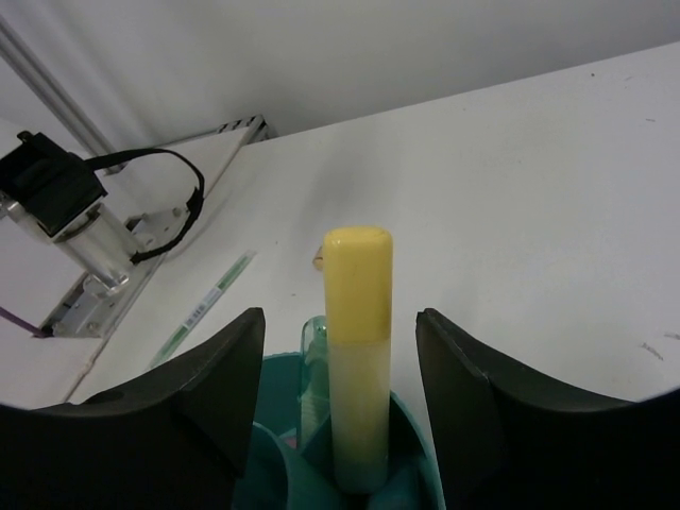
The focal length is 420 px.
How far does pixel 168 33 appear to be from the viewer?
64.8 cm

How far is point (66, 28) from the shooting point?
0.681 meters

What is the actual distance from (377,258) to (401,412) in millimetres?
67

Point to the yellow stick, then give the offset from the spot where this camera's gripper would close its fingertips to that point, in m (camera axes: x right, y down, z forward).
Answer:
(358,352), offset (0.007, 0.010, -0.003)

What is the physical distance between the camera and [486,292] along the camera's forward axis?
0.299 m

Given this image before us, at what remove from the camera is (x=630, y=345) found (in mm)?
238

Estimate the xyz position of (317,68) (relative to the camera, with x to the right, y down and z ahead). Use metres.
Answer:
(-0.047, -0.291, 0.631)

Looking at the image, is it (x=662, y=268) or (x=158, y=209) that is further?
(x=158, y=209)

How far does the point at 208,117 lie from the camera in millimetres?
747

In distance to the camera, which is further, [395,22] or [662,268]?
[395,22]

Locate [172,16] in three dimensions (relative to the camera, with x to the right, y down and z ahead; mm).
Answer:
(-265, -369, 626)

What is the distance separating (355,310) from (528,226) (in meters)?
0.236

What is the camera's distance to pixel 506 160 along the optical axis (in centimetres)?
39.1

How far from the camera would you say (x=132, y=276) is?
48.0cm

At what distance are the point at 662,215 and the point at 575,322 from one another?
4.29 inches

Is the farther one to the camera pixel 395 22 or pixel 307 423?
pixel 395 22

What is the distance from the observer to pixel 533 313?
0.274 metres

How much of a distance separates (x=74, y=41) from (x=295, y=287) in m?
0.650
